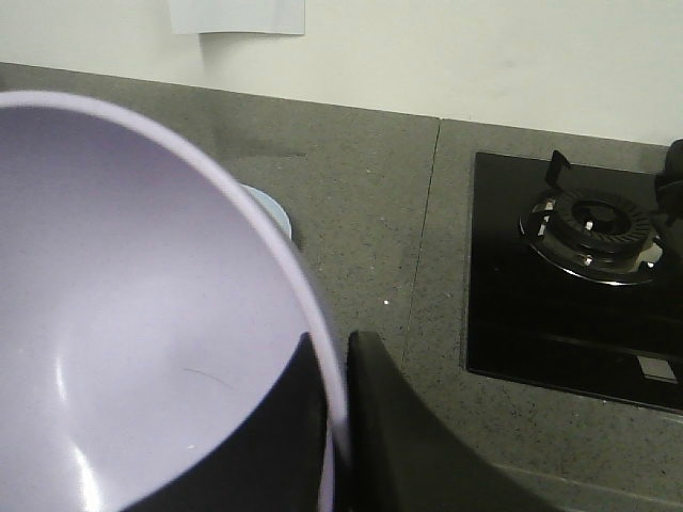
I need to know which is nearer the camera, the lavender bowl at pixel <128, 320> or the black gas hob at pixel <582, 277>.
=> It's the lavender bowl.
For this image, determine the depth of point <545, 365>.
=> The depth is 51.2 centimeters.
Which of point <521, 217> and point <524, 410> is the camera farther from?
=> point <521, 217>
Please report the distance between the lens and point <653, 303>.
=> Roughly 57.5 centimeters.
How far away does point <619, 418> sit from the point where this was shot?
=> Around 47.4 centimeters.
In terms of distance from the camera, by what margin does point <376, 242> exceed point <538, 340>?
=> Something like 11.2 centimeters.
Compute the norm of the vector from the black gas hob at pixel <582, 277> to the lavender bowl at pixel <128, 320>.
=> Roughly 55.0 centimeters.
